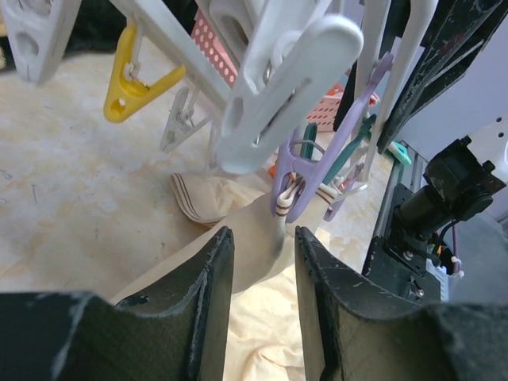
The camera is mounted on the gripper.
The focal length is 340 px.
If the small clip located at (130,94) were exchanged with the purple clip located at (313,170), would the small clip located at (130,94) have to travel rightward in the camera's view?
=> yes
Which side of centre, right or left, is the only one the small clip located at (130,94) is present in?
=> left
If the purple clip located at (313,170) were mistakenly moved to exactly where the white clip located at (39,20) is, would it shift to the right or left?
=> left
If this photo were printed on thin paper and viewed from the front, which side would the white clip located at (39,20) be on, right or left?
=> left
